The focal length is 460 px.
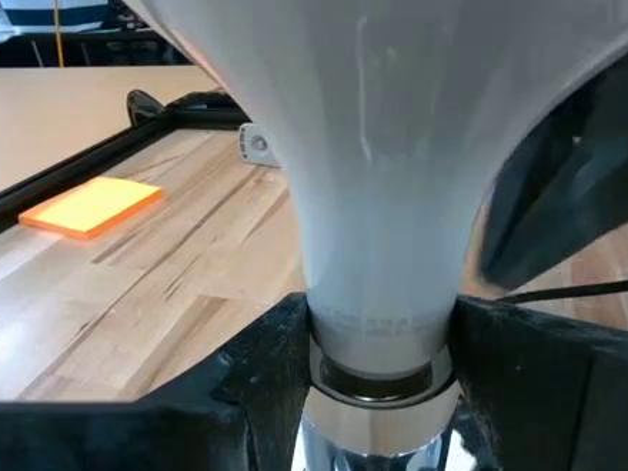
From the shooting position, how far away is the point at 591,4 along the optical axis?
54 millimetres

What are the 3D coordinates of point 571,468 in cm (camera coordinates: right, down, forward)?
(3.8, 3.4, 6.6)

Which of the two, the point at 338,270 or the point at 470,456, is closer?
the point at 338,270

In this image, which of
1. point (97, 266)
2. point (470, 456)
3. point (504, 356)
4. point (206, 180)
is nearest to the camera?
point (504, 356)

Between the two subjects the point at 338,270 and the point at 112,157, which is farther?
the point at 112,157

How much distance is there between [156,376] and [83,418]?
18.9 cm

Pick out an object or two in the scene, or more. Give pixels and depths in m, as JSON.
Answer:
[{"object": "white frosted lightbulb", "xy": [407, 147], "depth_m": 0.068}]

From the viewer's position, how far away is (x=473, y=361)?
0.092 m

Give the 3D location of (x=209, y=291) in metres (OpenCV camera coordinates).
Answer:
(-0.059, 0.032, 0.263)

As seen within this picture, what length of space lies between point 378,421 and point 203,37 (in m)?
0.081

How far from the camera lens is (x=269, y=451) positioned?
7.1 centimetres

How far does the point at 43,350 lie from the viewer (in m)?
0.231

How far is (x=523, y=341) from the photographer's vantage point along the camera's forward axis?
0.075 m

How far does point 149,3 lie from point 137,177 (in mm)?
380

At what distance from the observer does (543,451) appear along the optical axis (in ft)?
0.237

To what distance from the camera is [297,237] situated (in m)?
0.306

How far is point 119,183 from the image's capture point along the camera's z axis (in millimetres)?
393
